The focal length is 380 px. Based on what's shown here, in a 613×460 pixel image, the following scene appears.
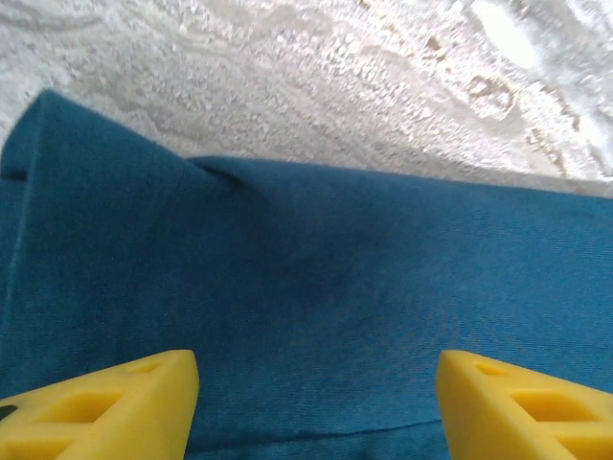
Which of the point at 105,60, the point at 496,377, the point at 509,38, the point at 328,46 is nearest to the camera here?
the point at 496,377

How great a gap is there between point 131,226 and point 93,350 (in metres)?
0.034

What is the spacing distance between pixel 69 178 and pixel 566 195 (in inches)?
6.83

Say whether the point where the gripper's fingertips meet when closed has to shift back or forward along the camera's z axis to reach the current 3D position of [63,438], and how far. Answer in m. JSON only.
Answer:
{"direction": "back", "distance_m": 0.035}

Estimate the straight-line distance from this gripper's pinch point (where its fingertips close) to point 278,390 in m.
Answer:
0.025

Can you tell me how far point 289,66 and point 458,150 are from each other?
67 millimetres

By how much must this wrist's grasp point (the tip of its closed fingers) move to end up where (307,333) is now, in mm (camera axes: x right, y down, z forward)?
(-2, -3, 23)

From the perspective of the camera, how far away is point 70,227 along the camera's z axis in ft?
0.309

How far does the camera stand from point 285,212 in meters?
0.112

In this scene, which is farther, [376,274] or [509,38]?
[509,38]

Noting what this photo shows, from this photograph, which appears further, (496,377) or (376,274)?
(376,274)

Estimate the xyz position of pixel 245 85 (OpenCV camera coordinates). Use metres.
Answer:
(-0.020, -0.043, 0.112)

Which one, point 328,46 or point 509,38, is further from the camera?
point 509,38

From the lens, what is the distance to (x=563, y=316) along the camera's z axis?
0.483ft

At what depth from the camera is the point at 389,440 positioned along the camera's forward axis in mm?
125

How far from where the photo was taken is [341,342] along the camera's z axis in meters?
0.119

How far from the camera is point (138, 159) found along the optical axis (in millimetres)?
98

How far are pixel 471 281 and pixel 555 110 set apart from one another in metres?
0.081

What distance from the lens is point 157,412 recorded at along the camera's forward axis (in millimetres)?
73

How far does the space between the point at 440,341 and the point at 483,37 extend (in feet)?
0.371

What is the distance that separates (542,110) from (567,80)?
0.063 feet

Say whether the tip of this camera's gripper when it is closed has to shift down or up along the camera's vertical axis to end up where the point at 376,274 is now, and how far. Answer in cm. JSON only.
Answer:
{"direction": "up", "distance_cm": 2.1}

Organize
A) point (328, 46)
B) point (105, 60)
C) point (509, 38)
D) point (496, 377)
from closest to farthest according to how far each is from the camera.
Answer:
point (496, 377) → point (105, 60) → point (328, 46) → point (509, 38)

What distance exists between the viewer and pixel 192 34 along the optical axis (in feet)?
0.352

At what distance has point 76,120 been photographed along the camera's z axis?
0.306 feet

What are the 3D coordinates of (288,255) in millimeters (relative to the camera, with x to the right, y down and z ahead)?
(-7, 8, 114)

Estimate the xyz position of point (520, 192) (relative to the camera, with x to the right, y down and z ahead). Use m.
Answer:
(0.080, -0.015, 0.143)
